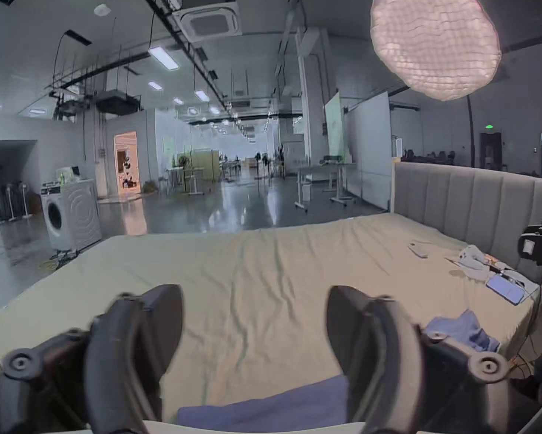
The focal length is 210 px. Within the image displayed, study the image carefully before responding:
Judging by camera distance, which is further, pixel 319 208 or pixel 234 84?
pixel 234 84

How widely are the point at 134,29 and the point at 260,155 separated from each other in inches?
235.86

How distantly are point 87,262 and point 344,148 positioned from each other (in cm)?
417.0

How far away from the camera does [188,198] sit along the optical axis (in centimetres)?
515.6

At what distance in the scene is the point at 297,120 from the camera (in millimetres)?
7281

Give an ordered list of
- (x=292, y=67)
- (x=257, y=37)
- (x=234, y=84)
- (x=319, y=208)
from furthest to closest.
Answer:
(x=234, y=84), (x=292, y=67), (x=257, y=37), (x=319, y=208)

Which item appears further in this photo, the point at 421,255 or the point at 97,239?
the point at 97,239

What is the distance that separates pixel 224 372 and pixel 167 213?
4.022 metres

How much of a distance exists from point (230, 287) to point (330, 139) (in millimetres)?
4570

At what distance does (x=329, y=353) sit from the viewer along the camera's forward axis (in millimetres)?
414

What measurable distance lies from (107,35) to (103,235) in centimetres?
586.3

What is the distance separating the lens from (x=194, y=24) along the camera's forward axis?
89.34 inches

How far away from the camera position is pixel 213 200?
4.773 metres

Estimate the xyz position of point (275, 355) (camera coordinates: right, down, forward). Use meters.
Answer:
(0.016, 0.316, 0.422)

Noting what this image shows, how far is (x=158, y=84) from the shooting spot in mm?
6120

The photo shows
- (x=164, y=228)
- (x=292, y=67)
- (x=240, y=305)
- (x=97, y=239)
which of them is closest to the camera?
(x=240, y=305)

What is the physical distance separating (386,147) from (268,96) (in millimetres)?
6318

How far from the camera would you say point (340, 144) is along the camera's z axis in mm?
3983

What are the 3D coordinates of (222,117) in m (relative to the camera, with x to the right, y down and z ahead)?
(-1.821, -3.780, 7.282)

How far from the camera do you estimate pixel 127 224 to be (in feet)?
10.502

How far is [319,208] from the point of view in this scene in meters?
3.567

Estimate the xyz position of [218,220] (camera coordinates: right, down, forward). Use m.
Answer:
(-0.829, 0.070, 3.307)

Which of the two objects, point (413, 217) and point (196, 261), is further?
point (413, 217)
